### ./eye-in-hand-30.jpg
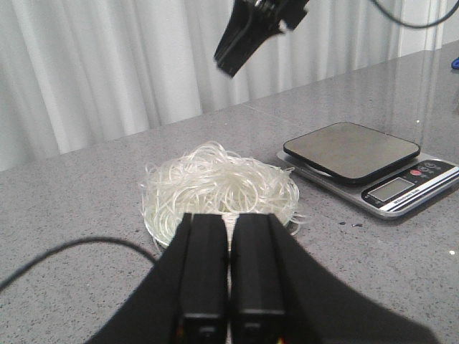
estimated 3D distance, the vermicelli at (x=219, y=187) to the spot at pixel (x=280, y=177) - 79 mm.
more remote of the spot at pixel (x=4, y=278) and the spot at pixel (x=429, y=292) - The spot at pixel (x=4, y=278).
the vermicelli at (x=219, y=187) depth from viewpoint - 371 mm.
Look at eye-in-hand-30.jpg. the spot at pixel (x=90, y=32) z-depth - 673 mm.
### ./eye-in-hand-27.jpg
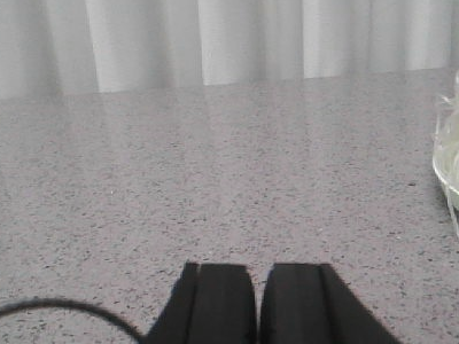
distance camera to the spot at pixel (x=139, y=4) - 714 mm.
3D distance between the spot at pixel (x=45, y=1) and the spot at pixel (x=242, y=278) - 698 mm.
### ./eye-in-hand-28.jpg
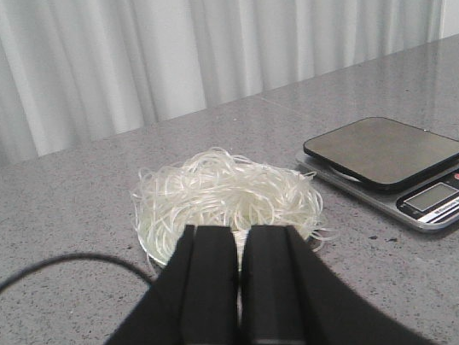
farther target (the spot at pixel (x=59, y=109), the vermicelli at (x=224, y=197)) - The spot at pixel (x=59, y=109).
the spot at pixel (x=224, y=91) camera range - 855 mm.
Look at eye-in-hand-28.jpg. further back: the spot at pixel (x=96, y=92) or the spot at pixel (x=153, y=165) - The spot at pixel (x=96, y=92).
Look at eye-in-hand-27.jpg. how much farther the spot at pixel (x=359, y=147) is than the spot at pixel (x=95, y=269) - 135 mm.
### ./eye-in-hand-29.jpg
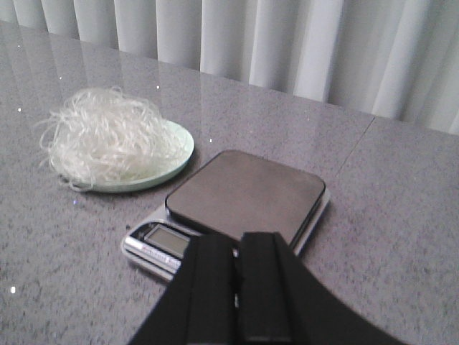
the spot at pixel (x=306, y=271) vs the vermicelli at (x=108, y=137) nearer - The spot at pixel (x=306, y=271).
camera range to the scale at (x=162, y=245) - 333 mm.
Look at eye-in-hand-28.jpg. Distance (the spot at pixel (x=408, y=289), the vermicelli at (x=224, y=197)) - 167 mm.
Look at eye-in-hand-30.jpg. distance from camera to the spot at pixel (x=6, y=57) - 634 mm.
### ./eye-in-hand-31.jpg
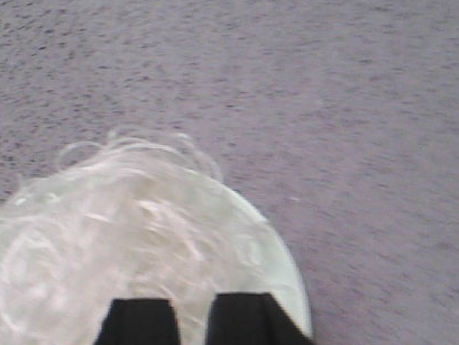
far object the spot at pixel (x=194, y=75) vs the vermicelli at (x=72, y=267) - The spot at pixel (x=194, y=75).
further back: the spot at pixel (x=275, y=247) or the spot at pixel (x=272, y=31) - The spot at pixel (x=272, y=31).
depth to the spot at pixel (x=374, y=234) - 338 mm.
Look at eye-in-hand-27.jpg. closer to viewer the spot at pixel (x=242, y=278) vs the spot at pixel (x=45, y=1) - The spot at pixel (x=242, y=278).
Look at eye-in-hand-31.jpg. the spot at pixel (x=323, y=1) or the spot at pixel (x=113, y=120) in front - The spot at pixel (x=113, y=120).
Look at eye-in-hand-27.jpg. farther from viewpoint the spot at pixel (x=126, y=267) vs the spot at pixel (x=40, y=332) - The spot at pixel (x=126, y=267).
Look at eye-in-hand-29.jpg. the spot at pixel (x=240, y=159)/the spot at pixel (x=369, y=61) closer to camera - The spot at pixel (x=240, y=159).
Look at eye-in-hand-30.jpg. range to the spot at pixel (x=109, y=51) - 683 mm.
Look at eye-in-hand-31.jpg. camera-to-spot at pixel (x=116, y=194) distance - 242 mm.
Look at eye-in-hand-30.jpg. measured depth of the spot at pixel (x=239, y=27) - 353 mm.
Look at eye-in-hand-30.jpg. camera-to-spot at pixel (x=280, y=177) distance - 406 mm.
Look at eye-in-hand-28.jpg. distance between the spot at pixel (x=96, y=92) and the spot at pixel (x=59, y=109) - 66 mm.
